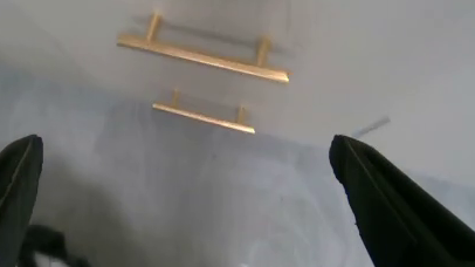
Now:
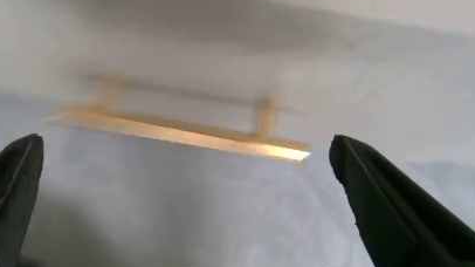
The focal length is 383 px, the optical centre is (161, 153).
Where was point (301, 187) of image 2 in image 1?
[305, 193]
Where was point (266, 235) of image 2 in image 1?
[269, 233]
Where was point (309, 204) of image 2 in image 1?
[311, 208]
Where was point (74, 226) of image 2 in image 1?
[99, 207]
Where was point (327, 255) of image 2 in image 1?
[323, 257]
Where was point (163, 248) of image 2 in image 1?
[175, 234]
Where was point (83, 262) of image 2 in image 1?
[103, 239]
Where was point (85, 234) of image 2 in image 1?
[108, 215]
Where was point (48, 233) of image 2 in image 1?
[76, 210]
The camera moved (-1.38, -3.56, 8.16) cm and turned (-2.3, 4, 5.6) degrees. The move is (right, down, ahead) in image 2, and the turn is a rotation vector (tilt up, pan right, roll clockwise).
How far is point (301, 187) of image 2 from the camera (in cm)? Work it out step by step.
Match in image 1: (305, 193)
Lens distortion: small
Without the rotation = (305, 193) rotated by (2.3, -4, -5.6) degrees = (277, 164)
Parallax in x = 277 - 301 = -24 px
Pixels from centre = 277 - 161 = 116 px
Depth = (focal length × move right - pixels from centre × move ahead) / parallax = (383 × (-1.38) - 116 × 8.16) / (-24) = (-528.54 - 946.56) / (-24) = -1475.1 / (-24) = 61.5 cm
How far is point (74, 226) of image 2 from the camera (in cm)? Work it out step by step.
Match in image 1: (99, 207)
Lens distortion: small
Without the rotation = (99, 207) rotated by (2.3, -4, -5.6) degrees = (77, 199)
Parallax in y = 199 - 226 = -27 px
Pixels from centre = 199 - 153 = 46 px
Depth = (focal length × move down - pixels from centre × move ahead) / parallax = (383 × (-3.56) - 46 × 8.16) / (-27) = (-1363.48 - 375.36) / (-27) = -1738.84 / (-27) = 64.4 cm
